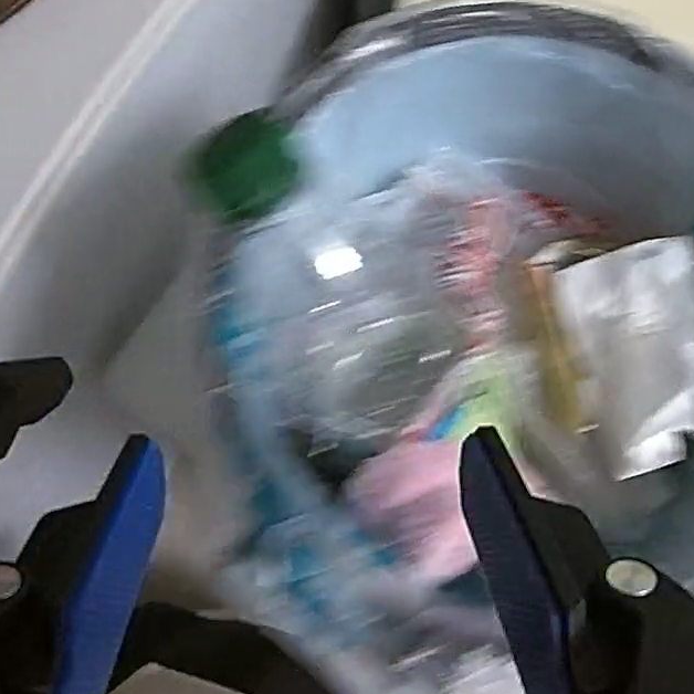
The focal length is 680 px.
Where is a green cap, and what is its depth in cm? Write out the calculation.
Position in the image: (245, 166)
Endpoints: (203, 200), (290, 137)
Size in the image = √((290 − 203)² + (200 − 137)²) = 107 px
True size ≈ 3.1 cm
Depth = focal length × true size ÷ size in the image = 680 × 3.1 ÷ 107 = 19.7 cm
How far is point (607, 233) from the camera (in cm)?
33.1
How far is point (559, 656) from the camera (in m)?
0.07
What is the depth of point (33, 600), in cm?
7.3
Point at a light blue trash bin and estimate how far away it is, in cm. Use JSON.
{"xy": [582, 112], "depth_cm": 28.8}
